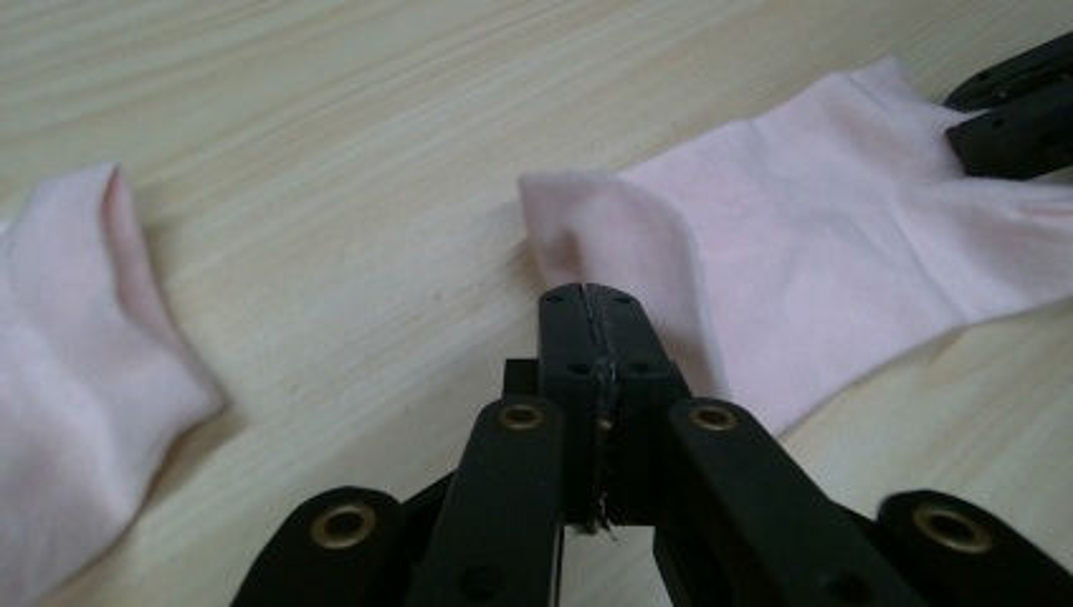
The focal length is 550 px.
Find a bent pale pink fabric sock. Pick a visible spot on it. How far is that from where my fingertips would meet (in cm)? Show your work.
Where the fingertips would meet: at (583, 340), depth ≈ 11.4 cm
Bent pale pink fabric sock: at (105, 385), depth ≈ 11.2 cm
Forward = object depth − fingertip depth = 11.2 − 11.4 = -0.2 cm
Right of the fingertips ≈ -9.8 cm
Down from the fingertips ≈ 0.9 cm
Distance = √(forward² + right² + down²) = √((-0.2)² + (-9.8)² + 0.9²) = 9.8 cm
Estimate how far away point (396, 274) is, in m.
0.138
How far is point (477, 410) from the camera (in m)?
0.125
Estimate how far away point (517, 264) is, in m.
0.142
